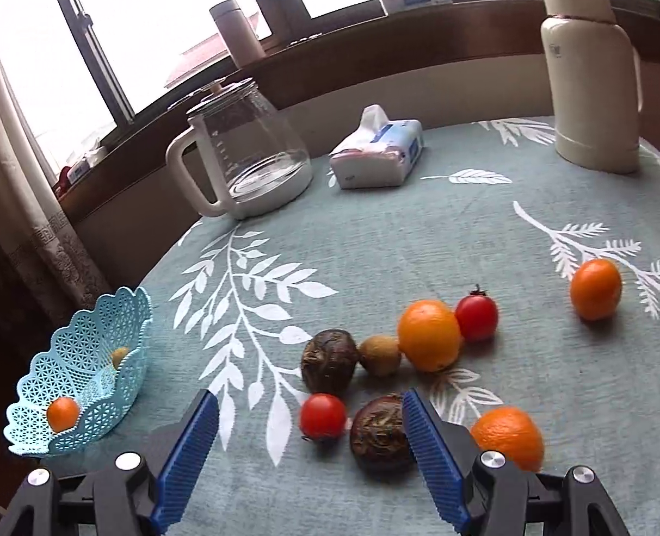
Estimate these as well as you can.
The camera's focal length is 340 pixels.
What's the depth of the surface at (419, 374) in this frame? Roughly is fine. 193 mm
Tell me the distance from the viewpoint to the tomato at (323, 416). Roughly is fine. 168 mm
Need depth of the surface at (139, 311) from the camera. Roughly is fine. 309 mm
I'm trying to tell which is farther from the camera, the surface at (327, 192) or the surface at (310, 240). the surface at (327, 192)
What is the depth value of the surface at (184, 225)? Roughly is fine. 815 mm
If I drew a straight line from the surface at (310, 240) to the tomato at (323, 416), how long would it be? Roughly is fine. 216 mm
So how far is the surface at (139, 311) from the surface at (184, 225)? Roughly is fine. 559 mm
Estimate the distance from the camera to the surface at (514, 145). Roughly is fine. 390 mm
